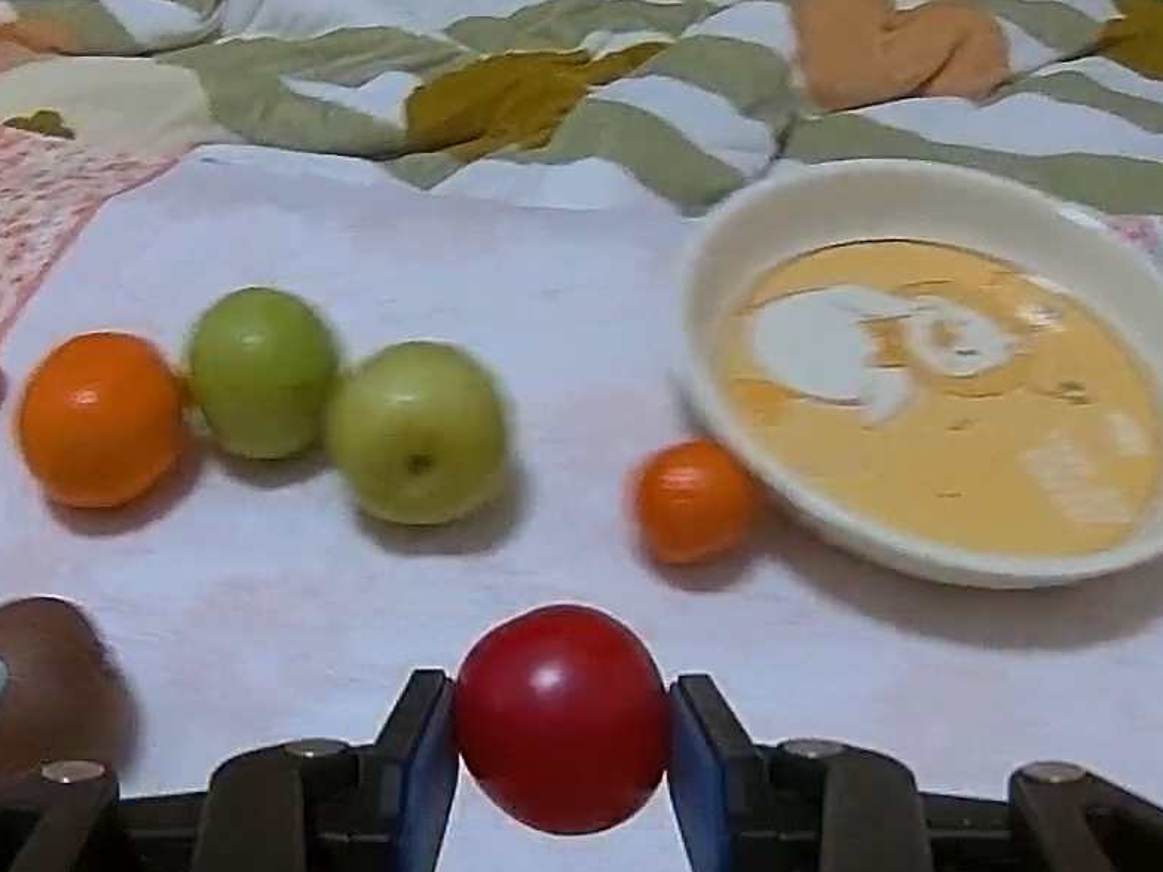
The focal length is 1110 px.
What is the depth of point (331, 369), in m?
0.336
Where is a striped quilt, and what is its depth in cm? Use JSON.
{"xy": [461, 9], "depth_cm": 96.5}
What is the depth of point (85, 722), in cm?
25.8
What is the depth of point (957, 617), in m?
0.309
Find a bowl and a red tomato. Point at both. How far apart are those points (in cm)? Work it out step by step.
Bowl: pixel (1013, 418), depth ≈ 35.9 cm
Red tomato: pixel (559, 700), depth ≈ 13.4 cm
Gap in the image plane ≈ 16.2 cm
Depth gap = 35.9 − 13.4 = 22.5 cm
Distance = √(gap in the image plane² + depth gap²) = √(16.2² + 22.5²) = 27.7 cm
